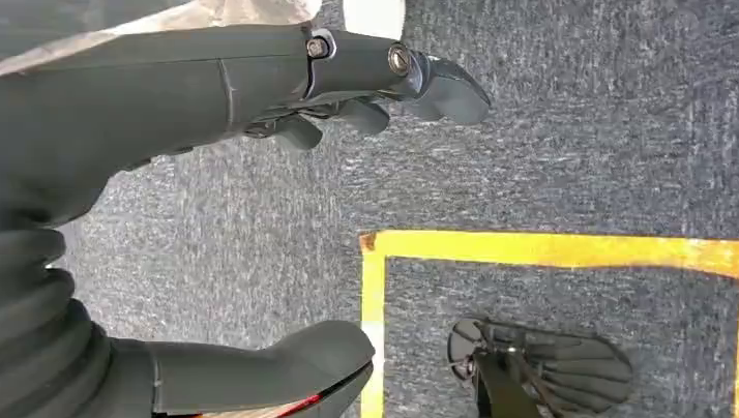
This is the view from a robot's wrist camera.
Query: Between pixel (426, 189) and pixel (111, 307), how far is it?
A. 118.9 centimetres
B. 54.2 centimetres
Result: A
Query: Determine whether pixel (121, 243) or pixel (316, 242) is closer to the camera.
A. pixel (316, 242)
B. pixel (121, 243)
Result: A
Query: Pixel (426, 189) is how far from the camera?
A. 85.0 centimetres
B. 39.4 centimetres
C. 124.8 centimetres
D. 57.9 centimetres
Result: A
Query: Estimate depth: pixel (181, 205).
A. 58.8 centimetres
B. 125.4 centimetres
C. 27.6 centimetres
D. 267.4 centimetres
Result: B
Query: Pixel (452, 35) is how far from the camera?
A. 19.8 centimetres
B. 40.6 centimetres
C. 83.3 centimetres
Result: C
